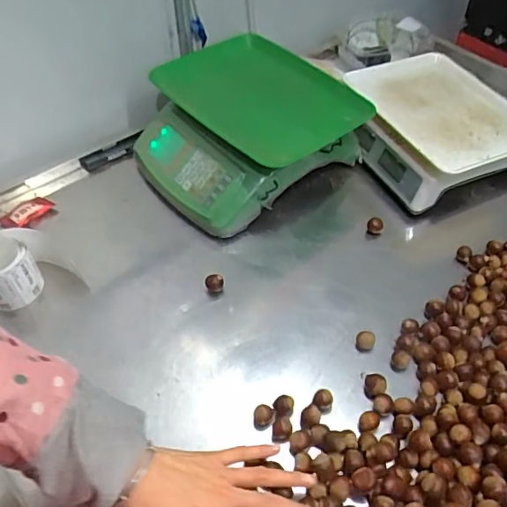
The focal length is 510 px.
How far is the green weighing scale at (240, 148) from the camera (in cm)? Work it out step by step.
Endpoints: (155, 190), (341, 80)
Physical size ≈ 33.5 cm
Size in the image = √((341 - 155)² + (190 - 80)²) = 216 px
Depth = focal length × physical size / size in the image = 510 × 33.5 / 216 = 79.1 cm
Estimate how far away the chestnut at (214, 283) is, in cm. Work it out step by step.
Endpoints: (204, 283), (224, 283)
Physical size ≈ 2.5 cm
Size in the image = 224 - 204 = 20 px
Depth = focal length × physical size / size in the image = 510 × 2.5 / 20 = 63.8 cm
